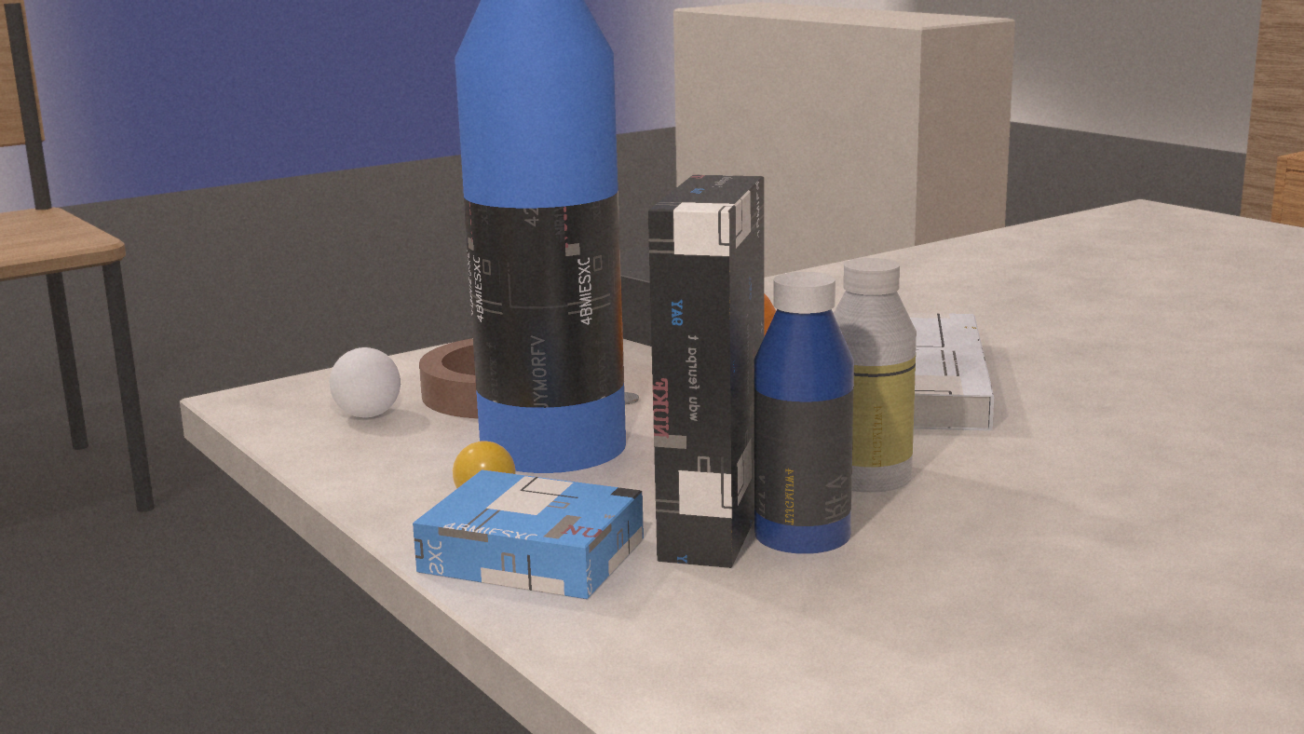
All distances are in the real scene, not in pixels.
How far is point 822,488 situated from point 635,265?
41.8 cm

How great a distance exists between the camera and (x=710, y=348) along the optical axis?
681mm

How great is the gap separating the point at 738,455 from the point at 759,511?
41 millimetres

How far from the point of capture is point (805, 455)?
71.1 cm

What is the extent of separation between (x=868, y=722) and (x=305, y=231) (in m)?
4.186

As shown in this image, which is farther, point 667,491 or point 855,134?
point 855,134

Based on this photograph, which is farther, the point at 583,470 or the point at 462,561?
the point at 583,470

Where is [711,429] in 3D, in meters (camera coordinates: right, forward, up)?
(0.028, 0.693, -0.030)

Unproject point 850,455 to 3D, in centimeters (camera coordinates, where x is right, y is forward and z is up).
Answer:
(9.9, 72.8, -4.4)

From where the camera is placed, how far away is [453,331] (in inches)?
135.97

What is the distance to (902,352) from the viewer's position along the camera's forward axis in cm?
78.0

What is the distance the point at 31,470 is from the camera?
2.654m

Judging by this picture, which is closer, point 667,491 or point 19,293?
point 667,491

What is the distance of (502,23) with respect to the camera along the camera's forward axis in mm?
774

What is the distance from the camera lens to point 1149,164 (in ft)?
17.382

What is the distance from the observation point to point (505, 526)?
700 millimetres

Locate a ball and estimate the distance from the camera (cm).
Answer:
(364, 382), 91.2 cm

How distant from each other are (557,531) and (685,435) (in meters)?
0.076
